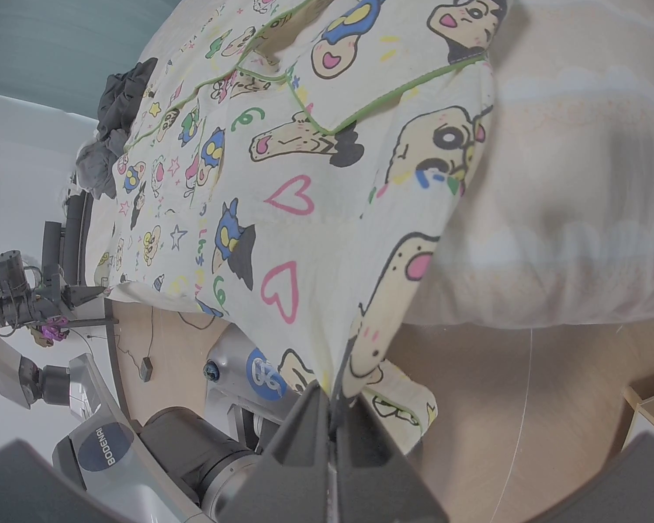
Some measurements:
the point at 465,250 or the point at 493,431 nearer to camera The point at 465,250
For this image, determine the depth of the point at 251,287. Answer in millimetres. 111 millimeters
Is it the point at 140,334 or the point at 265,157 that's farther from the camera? The point at 140,334
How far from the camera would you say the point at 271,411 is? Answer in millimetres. 343 millimeters
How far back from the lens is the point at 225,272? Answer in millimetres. 127 millimeters
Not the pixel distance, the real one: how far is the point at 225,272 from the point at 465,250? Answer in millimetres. 126 millimeters
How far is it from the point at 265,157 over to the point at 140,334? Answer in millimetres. 1930 millimeters
